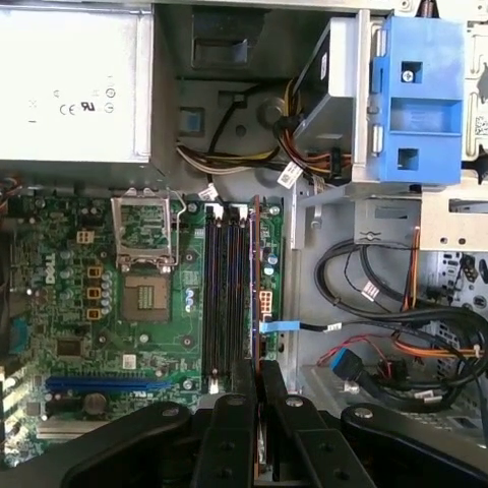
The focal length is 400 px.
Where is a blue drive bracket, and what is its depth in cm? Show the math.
Position in the image: (415, 96)
Opposite edges: (372, 99), (463, 102)
Span in pixels = √((463 - 372)² + (102 - 99)²) = 91 px
Physical span ≈ 4.5 cm
Distance = focal length × physical span / span in pixels = 400 × 4.5 / 91 = 19.8 cm
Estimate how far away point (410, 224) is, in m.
0.315
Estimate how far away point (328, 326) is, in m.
0.358
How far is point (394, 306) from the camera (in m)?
0.365
